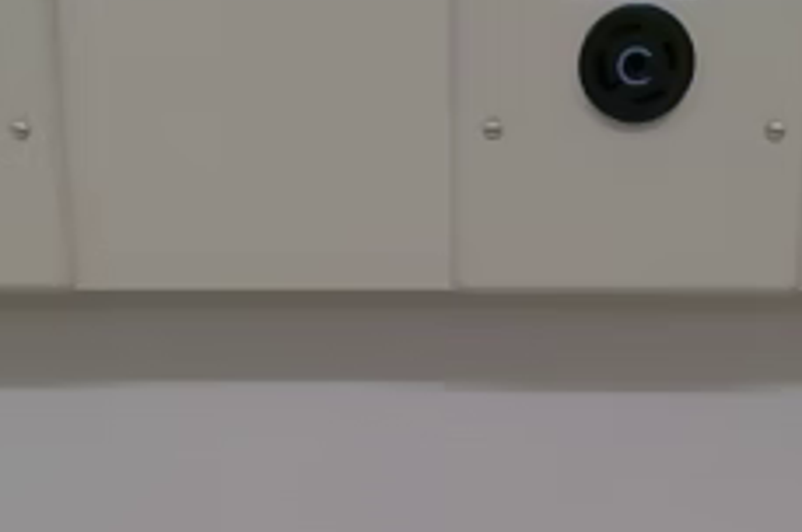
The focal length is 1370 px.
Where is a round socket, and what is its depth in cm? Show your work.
Location: (635, 61)
Edge pixels: (637, 5), (637, 124)
Size in the image = 124 - 5 = 119 px
True size ≈ 4.0 cm
Depth = focal length * true size / size in the image = 1370 * 4.0 / 119 = 46.1 cm
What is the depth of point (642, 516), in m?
0.566
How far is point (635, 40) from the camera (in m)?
0.467
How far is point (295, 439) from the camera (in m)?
0.552
